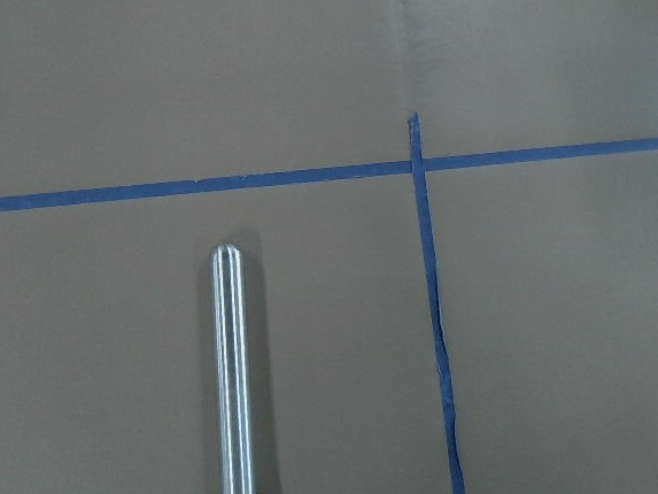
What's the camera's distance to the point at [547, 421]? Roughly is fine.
I'd estimate 410 mm.
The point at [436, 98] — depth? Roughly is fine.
416 mm, roughly.
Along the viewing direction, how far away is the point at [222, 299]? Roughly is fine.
I'd estimate 375 mm.
